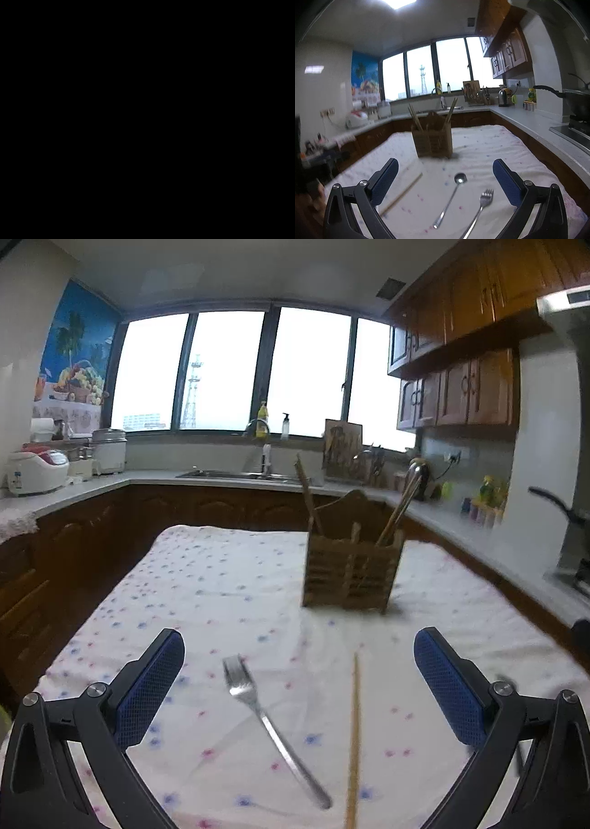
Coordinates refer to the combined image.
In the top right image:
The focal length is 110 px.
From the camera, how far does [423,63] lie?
2073mm

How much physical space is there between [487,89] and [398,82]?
1.836m

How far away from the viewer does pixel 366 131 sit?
111.5 centimetres

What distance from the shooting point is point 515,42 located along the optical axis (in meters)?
0.726

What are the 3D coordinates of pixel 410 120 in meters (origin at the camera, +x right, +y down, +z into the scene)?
(-0.483, -0.071, 1.588)

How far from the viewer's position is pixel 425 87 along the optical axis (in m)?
2.187

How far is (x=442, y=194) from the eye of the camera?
0.841ft

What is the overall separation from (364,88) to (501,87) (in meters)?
2.662

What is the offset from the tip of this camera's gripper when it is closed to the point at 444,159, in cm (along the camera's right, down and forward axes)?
(-0.1, 9.5, 30.5)

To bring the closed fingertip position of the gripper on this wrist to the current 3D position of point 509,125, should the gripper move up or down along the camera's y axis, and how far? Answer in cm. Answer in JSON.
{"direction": "up", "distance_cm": 3.9}

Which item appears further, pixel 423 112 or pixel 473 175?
pixel 423 112

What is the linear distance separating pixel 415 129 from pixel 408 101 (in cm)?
186.3

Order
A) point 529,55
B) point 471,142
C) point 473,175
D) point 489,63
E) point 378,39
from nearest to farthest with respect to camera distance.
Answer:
point 473,175 → point 471,142 → point 529,55 → point 378,39 → point 489,63

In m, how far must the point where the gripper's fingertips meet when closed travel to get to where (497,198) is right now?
0.199

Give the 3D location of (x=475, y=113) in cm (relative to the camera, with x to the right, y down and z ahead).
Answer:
(40.1, -16.8, 144.4)

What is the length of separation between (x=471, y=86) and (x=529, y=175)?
1.714 metres

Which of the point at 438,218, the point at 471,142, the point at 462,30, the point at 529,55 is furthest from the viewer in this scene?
the point at 462,30

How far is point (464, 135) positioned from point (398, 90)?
2143 mm

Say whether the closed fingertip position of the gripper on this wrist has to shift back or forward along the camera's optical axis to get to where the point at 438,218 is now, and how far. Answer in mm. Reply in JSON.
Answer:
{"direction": "forward", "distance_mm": 51}

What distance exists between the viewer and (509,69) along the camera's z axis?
1.092 m

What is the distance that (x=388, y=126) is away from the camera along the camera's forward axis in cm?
157.0

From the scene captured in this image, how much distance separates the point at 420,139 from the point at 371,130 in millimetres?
1111

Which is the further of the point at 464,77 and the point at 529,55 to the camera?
the point at 464,77

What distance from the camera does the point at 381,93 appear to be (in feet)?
7.508

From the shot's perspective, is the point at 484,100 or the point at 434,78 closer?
the point at 484,100

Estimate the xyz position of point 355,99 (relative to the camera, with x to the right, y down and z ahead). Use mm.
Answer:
(-1599, -465, 1531)

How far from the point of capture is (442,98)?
1.882 meters
